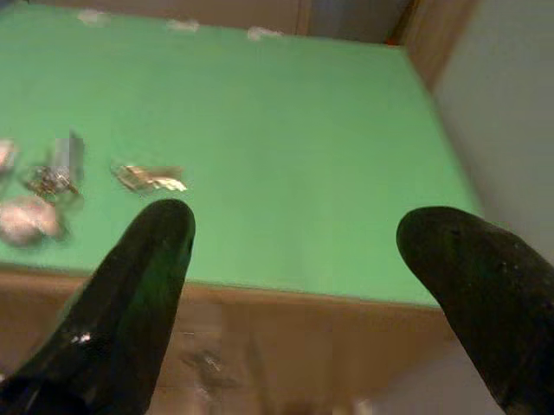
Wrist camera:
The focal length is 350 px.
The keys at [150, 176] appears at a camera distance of 12 inches.
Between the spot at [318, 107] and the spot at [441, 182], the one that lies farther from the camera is the spot at [318, 107].
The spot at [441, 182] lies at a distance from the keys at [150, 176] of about 11 inches.
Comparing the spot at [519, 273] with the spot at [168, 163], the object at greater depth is the spot at [168, 163].
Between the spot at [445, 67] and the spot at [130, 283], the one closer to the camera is the spot at [130, 283].
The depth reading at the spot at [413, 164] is 14 inches.
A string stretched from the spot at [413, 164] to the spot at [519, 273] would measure 12 inches.
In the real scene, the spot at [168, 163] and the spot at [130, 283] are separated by 11 inches, point to point.
